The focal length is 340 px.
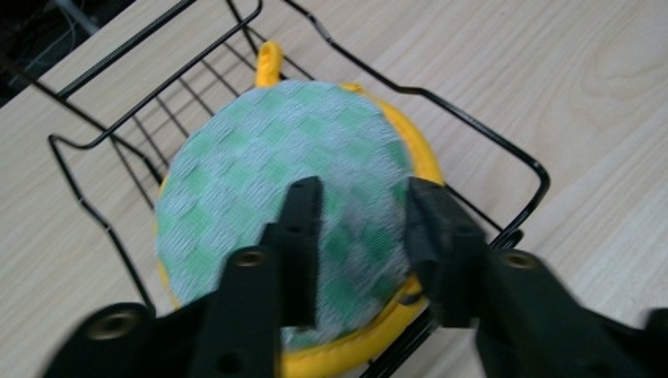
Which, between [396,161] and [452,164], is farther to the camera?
[452,164]

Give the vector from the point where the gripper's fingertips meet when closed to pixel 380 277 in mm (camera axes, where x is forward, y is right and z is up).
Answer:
(3, 6, -23)

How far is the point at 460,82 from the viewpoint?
0.201 meters

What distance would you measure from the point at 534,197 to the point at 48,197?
0.295 metres

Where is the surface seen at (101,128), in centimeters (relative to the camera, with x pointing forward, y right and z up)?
(20.4, -14.0, 3.7)

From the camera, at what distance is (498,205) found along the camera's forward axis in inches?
6.65

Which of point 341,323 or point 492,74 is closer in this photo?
point 341,323

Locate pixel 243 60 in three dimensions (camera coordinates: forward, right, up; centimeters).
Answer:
(24.5, -6.5, 9.3)

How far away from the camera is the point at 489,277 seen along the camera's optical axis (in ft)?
0.228

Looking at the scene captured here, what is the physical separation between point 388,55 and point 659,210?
0.162 metres

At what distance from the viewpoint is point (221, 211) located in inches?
4.94

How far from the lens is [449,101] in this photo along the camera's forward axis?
198 mm

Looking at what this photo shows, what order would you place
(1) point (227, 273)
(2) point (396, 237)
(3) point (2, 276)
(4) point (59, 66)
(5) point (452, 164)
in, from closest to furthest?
(1) point (227, 273) < (2) point (396, 237) < (5) point (452, 164) < (3) point (2, 276) < (4) point (59, 66)

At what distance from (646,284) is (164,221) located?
0.652ft

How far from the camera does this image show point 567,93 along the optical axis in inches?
7.23

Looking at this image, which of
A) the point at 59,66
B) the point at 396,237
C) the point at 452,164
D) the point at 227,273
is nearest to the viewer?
the point at 227,273

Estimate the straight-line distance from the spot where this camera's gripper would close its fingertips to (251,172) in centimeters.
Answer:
4.6

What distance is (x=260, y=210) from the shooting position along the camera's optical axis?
0.107 meters

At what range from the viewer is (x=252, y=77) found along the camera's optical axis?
23.9cm

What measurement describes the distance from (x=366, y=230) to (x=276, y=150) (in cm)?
4.9

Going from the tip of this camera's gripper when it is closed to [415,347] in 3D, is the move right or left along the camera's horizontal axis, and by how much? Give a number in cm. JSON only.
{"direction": "right", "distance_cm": 1.8}

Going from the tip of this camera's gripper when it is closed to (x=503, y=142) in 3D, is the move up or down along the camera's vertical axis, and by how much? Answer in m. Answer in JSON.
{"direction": "up", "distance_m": 0.024}

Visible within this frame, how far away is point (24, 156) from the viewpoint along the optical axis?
0.850 feet

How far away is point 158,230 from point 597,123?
213mm

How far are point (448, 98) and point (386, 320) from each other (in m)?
0.135

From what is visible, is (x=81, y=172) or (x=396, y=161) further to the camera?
(x=81, y=172)

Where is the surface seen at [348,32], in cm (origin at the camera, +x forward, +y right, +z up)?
(23.6, 1.0, 10.9)
